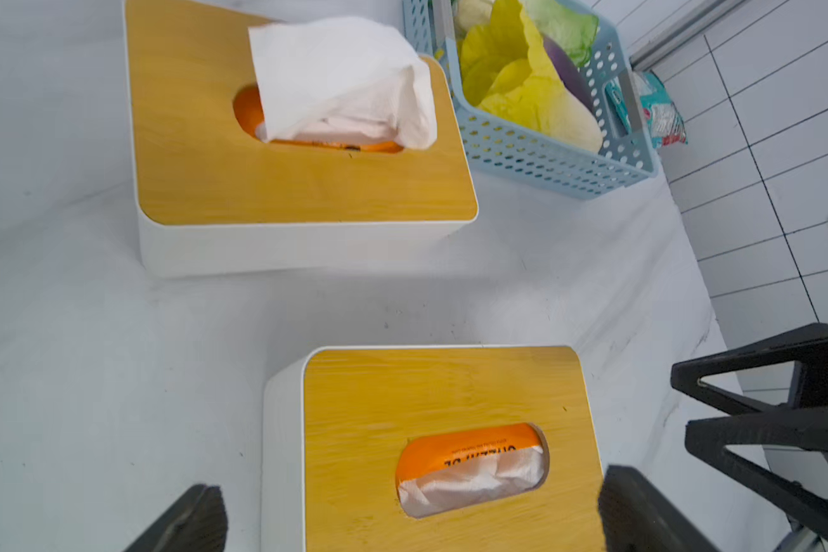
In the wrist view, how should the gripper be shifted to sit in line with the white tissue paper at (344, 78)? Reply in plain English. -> 2.2cm left and 6.6cm up.
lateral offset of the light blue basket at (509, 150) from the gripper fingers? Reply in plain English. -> 11.6cm right.
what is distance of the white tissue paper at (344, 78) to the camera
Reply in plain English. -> The depth is 21.2cm.
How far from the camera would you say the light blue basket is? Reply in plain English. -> The camera is 41.3cm from the light blue basket.
